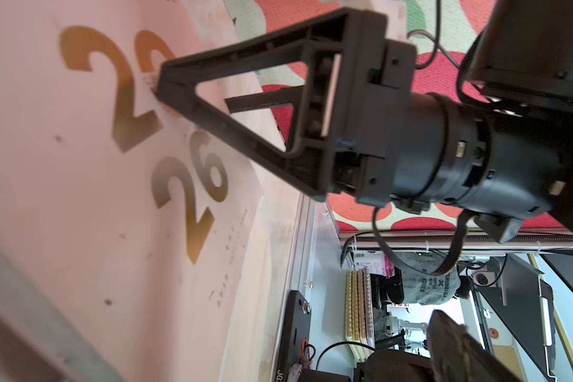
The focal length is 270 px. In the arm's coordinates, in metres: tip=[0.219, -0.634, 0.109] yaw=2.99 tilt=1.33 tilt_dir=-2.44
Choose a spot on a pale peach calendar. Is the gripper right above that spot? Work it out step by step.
Pale peach calendar: pixel (39, 21)
Going straight down, the gripper lands at: (291, 323)
Offset right in the picture ~ -0.073 m
Offset up in the picture ~ 0.077 m
Picture right, in the arm's axes = (cos(yaw), sin(yaw)) = (cos(2.99), sin(2.99)) = (-0.989, 0.151)
Picture up, in the arm's axes = (-sin(yaw), cos(yaw)) = (-0.151, -0.989)
Move = offset right * picture right + offset up * picture up = -0.073 * (-0.989, 0.151) + 0.077 * (-0.151, -0.989) = (0.061, -0.087) m
Goal = tip + move = (0.219, -0.634) + (0.061, -0.087) = (0.280, -0.721) m
Length of the move = sqrt(0.061**2 + (-0.087)**2) = 0.106 m
Lined up (within 0.02 m)? 0.106 >= 0.02, so no
